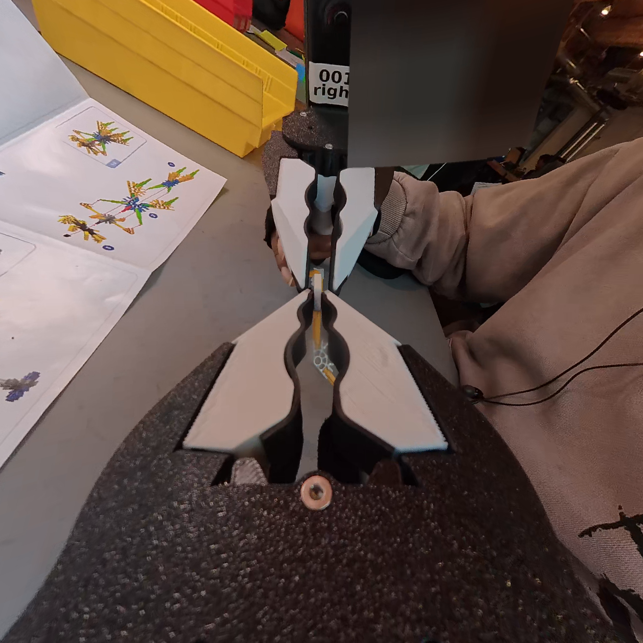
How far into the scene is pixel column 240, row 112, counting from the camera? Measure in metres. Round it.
Close to 0.36 m.
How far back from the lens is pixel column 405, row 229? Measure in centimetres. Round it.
The camera is 35 cm from pixel column 405, row 229.
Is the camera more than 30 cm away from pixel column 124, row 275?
no
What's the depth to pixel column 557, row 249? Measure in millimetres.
It's roughly 296 mm from the lens.
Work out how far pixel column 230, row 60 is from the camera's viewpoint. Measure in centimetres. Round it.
I'd estimate 32 cm.
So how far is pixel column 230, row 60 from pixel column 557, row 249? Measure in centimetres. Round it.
I get 43 cm.
